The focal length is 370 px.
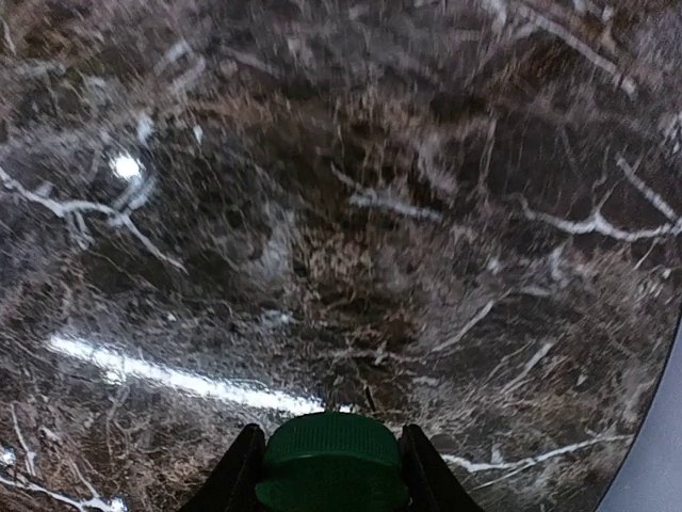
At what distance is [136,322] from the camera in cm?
17.8

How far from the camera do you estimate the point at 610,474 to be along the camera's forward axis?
0.701 feet

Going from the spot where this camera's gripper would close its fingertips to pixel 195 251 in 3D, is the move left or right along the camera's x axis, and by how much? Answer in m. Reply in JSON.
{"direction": "left", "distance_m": 0.068}

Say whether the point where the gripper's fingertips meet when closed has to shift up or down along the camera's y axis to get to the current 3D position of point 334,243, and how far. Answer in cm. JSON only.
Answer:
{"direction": "up", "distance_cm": 5.8}

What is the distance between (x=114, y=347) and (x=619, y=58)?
1.220 feet

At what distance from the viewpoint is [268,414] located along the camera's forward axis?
0.187 metres

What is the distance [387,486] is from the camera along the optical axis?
0.079m

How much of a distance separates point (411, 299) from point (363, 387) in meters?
0.054

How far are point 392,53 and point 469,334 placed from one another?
15.4 centimetres

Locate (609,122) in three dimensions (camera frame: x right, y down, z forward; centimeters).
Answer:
(17.7, -8.6, 17.5)

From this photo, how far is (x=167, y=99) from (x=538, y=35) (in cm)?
21.5

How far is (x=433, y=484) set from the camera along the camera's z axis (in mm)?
63

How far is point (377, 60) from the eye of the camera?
0.546 ft

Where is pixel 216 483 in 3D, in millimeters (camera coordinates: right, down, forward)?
(-24, 47, 63)

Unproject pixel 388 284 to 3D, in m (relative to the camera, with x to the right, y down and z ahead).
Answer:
(0.029, 0.014, 0.181)

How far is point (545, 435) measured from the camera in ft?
0.658

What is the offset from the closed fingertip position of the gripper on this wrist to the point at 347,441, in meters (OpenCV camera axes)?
(0.004, -0.008, -0.014)

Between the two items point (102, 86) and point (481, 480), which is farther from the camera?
point (481, 480)

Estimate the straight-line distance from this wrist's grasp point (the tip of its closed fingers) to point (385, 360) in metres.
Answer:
0.097

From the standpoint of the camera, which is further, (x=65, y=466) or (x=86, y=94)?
(x=65, y=466)

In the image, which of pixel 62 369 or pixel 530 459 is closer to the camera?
pixel 62 369

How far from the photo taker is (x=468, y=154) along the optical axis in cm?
17.5

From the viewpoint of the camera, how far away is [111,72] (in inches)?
6.27

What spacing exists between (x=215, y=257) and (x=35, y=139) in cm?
13.9

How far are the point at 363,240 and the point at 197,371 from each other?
0.370ft
